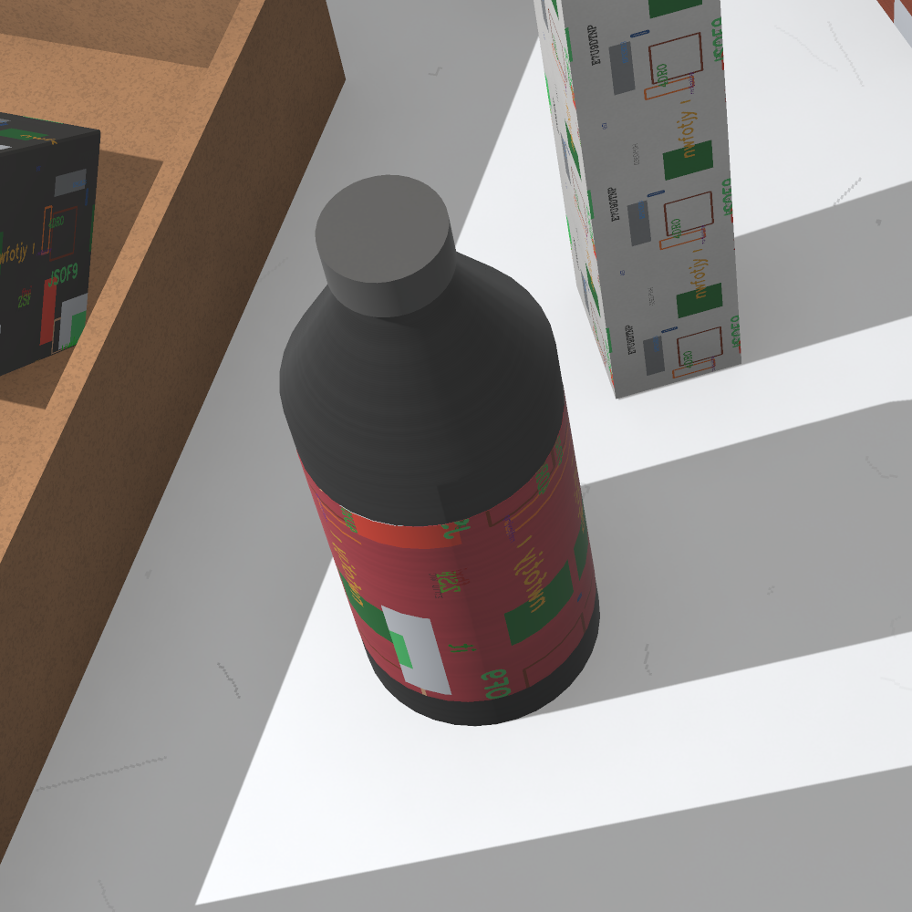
more distant of the spot at pixel (75,327) / the bottle seen at (440,461) ... the spot at pixel (75,327)
more distant of the spot at pixel (444,515) / the spot at pixel (249,107) ... the spot at pixel (249,107)
more distant of the spot at pixel (910,231) / the spot at pixel (492,550) ... the spot at pixel (910,231)
more distant of the spot at pixel (327,200) / the spot at pixel (94,448) ... the spot at pixel (327,200)
estimated 3D distance, the spot at pixel (910,231) to the bottle seen at (440,461) ... 23.8 cm
the spot at pixel (249,107) to the spot at pixel (444,515) dist ... 20.1 cm
